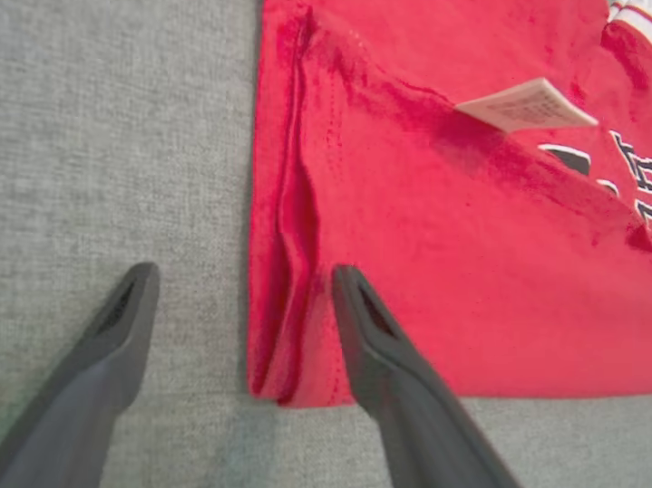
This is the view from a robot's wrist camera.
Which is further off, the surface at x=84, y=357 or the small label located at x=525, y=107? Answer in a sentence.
Comparing the surface at x=84, y=357 with the small label located at x=525, y=107, the object at greater depth is the small label located at x=525, y=107.
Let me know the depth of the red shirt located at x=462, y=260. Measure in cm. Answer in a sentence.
The camera is separated from the red shirt located at x=462, y=260 by 17 cm.
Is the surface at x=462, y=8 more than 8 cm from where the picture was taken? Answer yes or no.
yes
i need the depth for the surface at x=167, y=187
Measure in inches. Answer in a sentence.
The camera sees the surface at x=167, y=187 at a depth of 4 in.
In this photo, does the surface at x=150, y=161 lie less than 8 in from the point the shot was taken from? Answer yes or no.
yes
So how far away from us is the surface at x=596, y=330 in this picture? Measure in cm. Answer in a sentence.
The surface at x=596, y=330 sits 22 cm from the camera.
